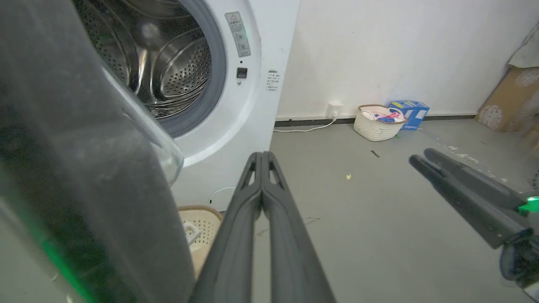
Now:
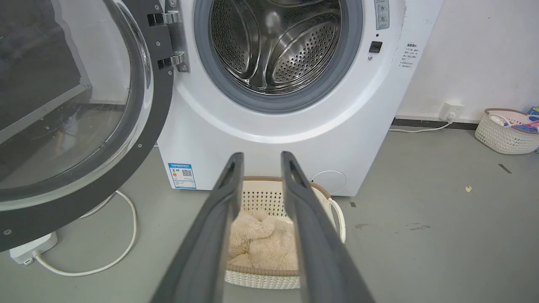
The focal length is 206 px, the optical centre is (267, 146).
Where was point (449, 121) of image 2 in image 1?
[333, 118]
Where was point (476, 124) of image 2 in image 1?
[353, 119]
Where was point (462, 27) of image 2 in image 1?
[334, 41]
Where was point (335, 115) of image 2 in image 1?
[218, 136]
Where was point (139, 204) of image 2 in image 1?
out of view
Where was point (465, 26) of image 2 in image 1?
[336, 40]
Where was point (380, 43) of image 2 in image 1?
[245, 69]
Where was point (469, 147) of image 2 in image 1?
[349, 139]
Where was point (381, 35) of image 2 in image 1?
[244, 62]
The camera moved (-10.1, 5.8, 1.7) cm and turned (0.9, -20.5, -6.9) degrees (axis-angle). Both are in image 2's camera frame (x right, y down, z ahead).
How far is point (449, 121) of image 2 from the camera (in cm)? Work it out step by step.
Same point in image 1: (333, 118)
Lens distortion: too large to triangulate
Estimated depth ~ 107.9 cm
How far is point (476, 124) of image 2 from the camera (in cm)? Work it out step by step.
Same point in image 1: (353, 119)
Lens distortion: too large to triangulate
Estimated depth ~ 111.4 cm
